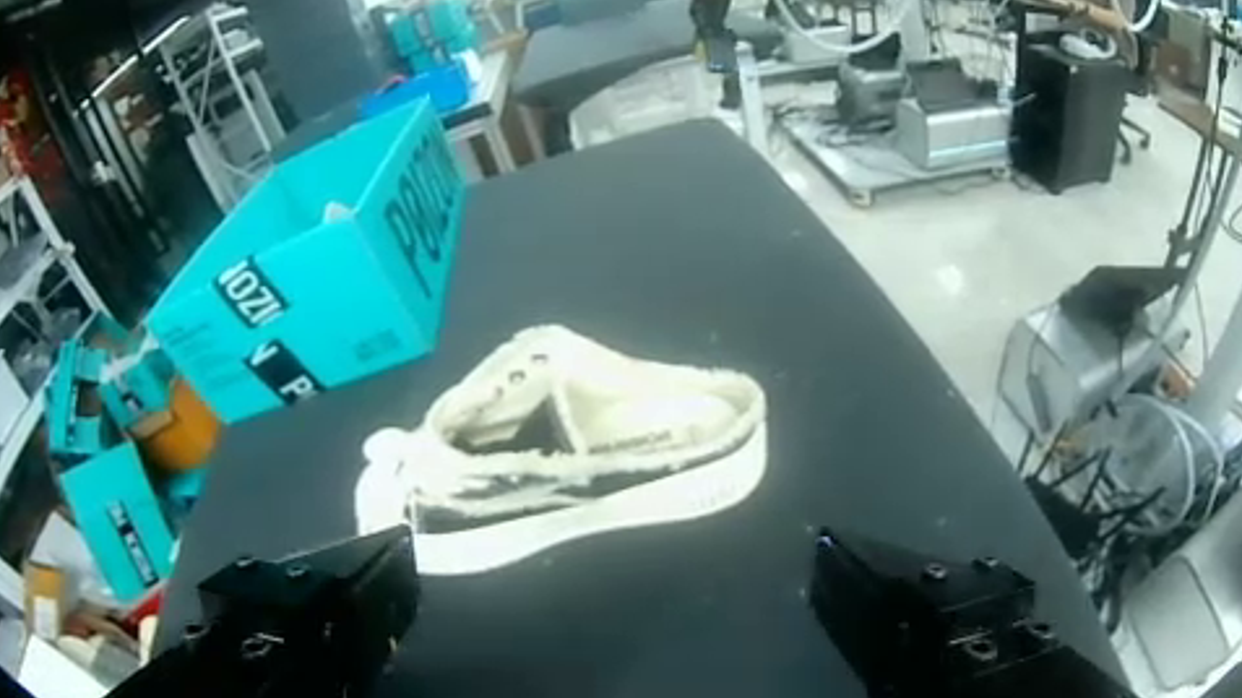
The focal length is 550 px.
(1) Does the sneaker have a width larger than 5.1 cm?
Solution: yes
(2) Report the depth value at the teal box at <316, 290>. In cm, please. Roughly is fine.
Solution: 43 cm
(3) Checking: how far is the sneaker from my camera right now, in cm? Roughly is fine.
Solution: 26 cm
